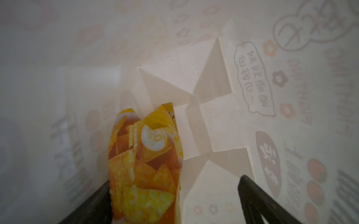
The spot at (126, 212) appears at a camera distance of 7cm.
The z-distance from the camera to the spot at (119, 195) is 7cm.
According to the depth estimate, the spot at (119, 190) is 7cm from the camera.
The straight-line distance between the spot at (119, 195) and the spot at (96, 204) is 1cm.
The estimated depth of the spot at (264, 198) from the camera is 7cm.
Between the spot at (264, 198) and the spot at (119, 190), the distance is 8cm.
